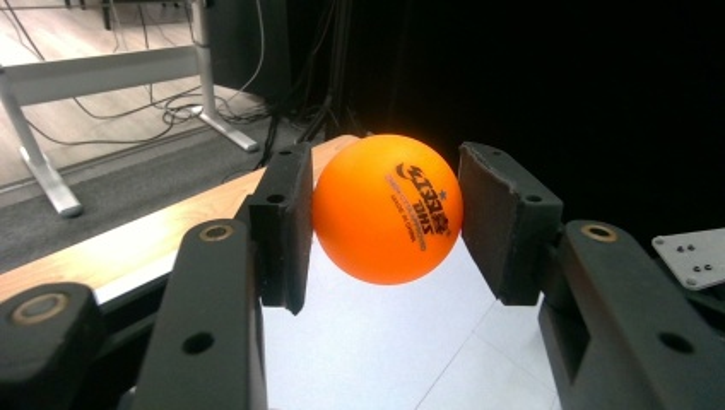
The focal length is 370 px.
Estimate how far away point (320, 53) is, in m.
1.72
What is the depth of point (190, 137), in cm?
189.0
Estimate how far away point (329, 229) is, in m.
0.10
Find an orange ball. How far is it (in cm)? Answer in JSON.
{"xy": [385, 195], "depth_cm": 9.9}
